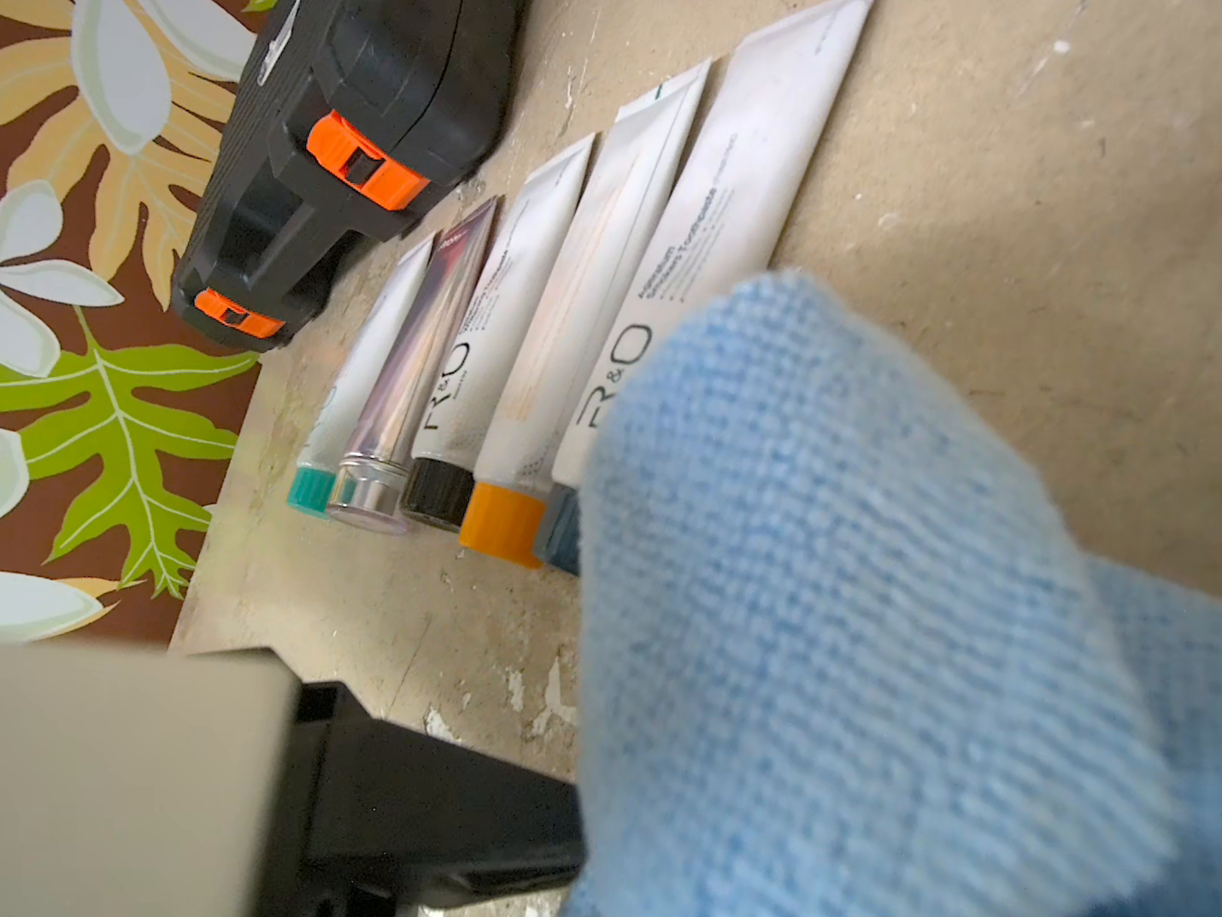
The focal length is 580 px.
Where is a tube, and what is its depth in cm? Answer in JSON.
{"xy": [476, 364], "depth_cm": 21.3}
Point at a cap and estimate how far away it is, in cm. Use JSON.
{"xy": [504, 514], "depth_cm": 17.1}
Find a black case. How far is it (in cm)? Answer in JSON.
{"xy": [402, 61], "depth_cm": 26.0}
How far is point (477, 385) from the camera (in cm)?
21.1
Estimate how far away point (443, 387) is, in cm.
21.6
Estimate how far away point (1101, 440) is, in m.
0.102
